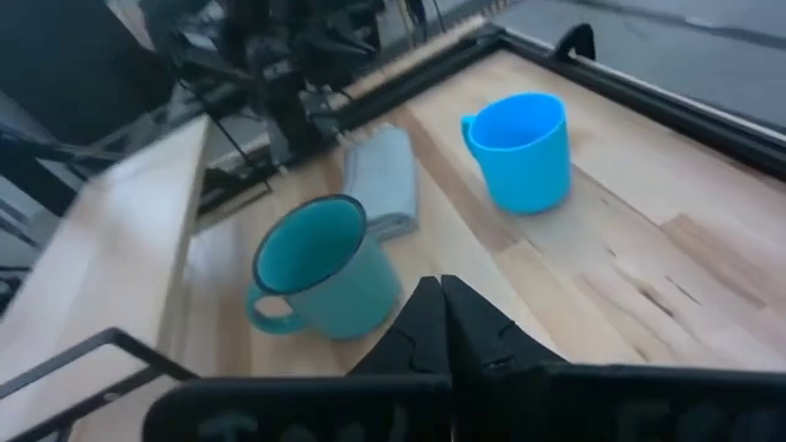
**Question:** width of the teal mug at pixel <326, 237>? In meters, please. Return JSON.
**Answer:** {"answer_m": 0.139}

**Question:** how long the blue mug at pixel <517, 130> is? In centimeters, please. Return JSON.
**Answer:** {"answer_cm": 11.4}

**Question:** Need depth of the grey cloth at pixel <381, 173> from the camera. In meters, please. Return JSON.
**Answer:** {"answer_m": 0.513}

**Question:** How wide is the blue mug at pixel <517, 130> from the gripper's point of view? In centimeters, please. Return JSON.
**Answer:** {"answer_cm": 7.9}

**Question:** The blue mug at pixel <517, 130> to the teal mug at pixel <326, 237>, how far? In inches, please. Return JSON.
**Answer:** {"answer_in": 8.8}

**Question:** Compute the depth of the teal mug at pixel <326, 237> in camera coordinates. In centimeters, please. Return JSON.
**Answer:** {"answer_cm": 41.1}

